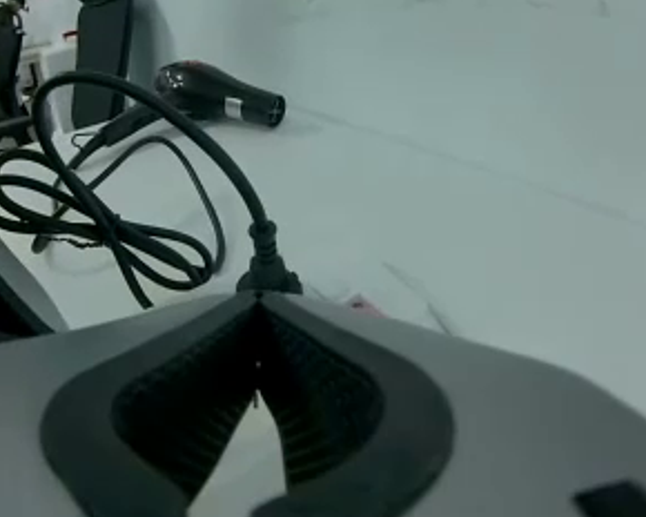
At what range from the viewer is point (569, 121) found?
0.863 feet

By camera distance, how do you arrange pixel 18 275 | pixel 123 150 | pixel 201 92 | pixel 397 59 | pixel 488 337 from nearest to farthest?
1. pixel 18 275
2. pixel 488 337
3. pixel 397 59
4. pixel 123 150
5. pixel 201 92

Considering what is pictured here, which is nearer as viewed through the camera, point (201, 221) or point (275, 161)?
point (201, 221)

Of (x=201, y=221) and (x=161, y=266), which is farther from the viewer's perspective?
(x=201, y=221)

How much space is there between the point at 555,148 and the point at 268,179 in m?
0.28

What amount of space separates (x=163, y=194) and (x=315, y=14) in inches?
12.21

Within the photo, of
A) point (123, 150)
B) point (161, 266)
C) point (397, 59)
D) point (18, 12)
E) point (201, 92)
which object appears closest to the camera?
point (161, 266)

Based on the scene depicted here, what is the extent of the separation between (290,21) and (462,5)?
0.26 meters

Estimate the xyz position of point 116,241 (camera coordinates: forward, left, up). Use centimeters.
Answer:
(16.6, 11.0, 0.3)

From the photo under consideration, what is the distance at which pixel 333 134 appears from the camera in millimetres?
412

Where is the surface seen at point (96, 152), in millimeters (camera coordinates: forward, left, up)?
(371, 298, 122)

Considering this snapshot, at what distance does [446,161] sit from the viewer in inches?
14.08

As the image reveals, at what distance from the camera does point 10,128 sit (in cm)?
83.4

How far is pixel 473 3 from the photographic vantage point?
0.819 ft

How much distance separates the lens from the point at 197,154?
1.220ft

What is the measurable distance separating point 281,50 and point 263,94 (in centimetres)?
11.4

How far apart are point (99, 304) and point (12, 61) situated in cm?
240.6

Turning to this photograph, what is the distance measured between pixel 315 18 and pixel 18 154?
0.40 m

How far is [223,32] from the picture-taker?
0.51 meters

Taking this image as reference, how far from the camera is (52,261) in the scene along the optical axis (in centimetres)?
23.0

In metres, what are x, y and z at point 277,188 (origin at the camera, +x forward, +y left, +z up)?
(0.319, 0.043, 0.066)

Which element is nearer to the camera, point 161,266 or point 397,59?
point 161,266

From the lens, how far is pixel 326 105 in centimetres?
44.8
